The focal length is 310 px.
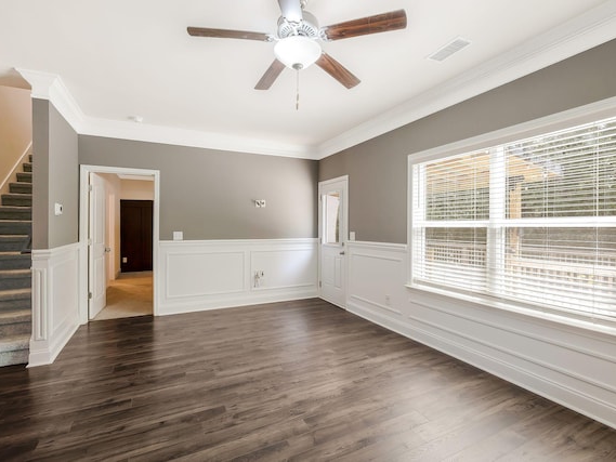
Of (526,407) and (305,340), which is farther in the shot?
(305,340)

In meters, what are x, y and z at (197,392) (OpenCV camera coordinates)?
(-0.89, 1.30, 2.51)

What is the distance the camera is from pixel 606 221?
2158 millimetres

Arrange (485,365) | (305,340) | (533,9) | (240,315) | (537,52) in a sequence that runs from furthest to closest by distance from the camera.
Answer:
(240,315)
(305,340)
(485,365)
(537,52)
(533,9)

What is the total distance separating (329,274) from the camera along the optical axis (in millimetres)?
5481

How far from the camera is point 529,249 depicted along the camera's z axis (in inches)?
103

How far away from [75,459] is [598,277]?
140 inches

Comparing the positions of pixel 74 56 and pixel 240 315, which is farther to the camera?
pixel 240 315

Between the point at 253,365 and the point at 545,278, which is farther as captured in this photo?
the point at 253,365

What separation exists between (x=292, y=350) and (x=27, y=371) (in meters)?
2.45

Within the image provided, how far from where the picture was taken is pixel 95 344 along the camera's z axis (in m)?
3.48

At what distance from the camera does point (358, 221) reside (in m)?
4.67

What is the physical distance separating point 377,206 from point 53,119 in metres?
3.79

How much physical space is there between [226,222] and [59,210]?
2.20 metres

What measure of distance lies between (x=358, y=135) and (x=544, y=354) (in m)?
3.37

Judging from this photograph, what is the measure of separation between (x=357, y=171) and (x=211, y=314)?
3.06 metres

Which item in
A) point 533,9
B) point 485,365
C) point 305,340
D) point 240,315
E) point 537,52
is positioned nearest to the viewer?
point 533,9

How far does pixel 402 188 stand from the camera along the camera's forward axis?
151 inches

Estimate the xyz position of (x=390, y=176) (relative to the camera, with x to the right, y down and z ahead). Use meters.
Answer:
(1.06, -0.70, 4.04)

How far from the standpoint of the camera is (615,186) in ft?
6.97

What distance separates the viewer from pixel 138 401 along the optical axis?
236 centimetres

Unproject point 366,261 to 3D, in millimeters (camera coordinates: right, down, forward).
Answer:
(840, 437, 4490)

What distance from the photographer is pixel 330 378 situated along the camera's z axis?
2.75 meters
